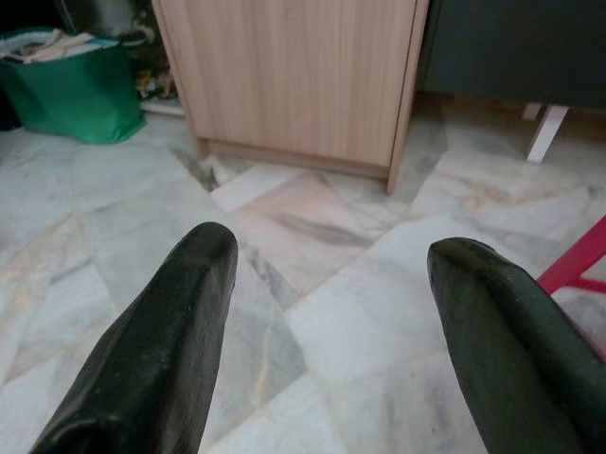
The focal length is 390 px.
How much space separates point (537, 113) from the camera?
1.205 m

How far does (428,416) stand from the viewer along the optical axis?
624 millimetres

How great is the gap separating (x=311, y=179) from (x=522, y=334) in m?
0.990

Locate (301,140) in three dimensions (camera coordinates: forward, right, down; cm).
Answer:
(95.4, -0.5, -21.6)

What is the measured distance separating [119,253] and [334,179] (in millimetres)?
564

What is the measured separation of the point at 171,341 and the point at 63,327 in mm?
852

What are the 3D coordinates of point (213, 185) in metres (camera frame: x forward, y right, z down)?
(1.029, -0.241, -0.111)

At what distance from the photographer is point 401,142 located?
87.6cm

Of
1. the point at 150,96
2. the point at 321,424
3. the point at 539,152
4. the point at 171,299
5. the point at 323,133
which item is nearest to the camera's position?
the point at 171,299

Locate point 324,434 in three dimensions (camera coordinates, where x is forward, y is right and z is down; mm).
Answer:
(607, 33, 331)

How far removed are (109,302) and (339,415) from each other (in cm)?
51.4

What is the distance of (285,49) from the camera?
2.640 ft

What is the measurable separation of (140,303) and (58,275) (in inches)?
36.87

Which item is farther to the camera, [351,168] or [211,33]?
[351,168]

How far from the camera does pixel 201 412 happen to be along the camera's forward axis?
2.87 inches

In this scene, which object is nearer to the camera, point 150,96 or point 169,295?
point 169,295

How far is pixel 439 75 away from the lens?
902mm

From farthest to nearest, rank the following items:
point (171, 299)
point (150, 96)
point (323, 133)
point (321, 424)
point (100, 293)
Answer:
point (150, 96) > point (323, 133) > point (100, 293) > point (321, 424) > point (171, 299)

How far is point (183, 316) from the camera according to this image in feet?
0.208

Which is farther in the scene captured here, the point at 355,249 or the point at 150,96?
the point at 150,96

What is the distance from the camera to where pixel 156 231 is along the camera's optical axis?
0.922m

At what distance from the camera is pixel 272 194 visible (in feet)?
3.286

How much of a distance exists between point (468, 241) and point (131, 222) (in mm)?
971
